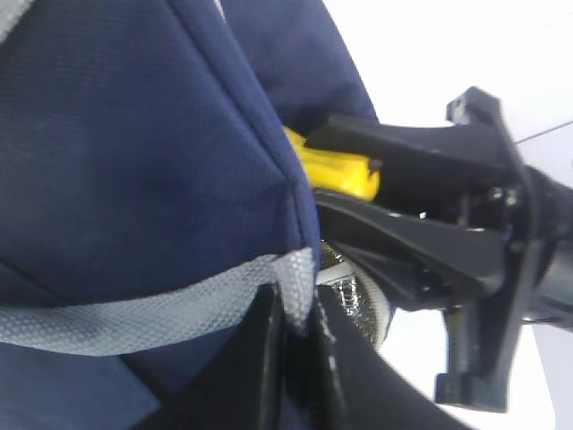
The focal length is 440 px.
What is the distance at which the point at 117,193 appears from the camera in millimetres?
119

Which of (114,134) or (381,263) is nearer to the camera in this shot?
(114,134)

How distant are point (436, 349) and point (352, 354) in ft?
1.721

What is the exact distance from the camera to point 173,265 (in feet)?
0.422

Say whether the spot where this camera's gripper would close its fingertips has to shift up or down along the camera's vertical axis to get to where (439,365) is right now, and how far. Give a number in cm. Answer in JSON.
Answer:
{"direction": "down", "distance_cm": 16.9}

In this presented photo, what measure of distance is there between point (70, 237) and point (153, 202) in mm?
27

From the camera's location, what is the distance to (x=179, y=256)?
0.418ft

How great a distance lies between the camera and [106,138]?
11.1 cm

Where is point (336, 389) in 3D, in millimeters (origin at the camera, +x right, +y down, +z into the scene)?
(9, 33, 78)

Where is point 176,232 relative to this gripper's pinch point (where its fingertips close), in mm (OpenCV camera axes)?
(-34, -26, 5)

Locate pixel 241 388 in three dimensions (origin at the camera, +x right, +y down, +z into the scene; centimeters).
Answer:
(-0.8, 3.3, 7.7)

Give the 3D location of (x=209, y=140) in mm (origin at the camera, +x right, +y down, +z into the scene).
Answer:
(-19, -15, 111)

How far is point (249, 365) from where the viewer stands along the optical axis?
84 millimetres

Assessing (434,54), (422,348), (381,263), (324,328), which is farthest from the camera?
(434,54)

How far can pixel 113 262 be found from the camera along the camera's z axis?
0.423 feet

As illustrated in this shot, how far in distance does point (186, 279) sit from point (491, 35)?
733 mm

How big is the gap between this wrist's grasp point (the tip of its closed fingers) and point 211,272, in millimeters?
29

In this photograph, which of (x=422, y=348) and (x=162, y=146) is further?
(x=422, y=348)

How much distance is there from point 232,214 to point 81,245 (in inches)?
1.78

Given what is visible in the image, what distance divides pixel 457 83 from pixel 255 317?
0.801m

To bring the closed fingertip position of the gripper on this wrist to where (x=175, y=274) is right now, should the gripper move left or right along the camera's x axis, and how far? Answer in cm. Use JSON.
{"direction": "left", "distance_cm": 3.5}

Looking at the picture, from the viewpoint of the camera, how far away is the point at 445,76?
0.785m

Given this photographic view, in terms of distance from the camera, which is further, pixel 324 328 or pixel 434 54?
pixel 434 54

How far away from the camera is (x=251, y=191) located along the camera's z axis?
0.383 feet

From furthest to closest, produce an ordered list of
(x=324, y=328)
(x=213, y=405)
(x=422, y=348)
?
1. (x=422, y=348)
2. (x=324, y=328)
3. (x=213, y=405)

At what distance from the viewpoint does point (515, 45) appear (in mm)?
722

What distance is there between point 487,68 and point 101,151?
0.796 meters
